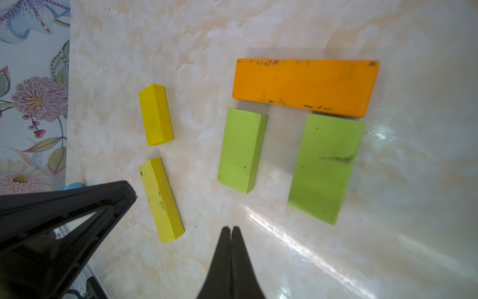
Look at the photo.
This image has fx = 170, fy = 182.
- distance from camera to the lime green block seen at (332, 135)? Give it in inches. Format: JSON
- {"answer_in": 3.9}
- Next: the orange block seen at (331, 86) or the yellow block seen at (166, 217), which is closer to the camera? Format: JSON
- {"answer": "orange block"}
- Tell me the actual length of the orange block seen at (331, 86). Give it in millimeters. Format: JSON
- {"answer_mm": 86}
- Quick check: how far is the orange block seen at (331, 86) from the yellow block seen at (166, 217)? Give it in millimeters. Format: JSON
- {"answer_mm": 190}
